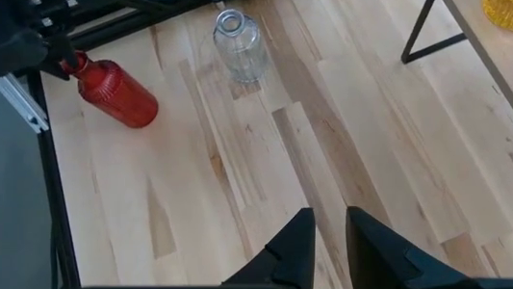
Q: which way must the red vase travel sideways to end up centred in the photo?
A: Right
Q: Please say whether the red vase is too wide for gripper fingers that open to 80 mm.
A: No
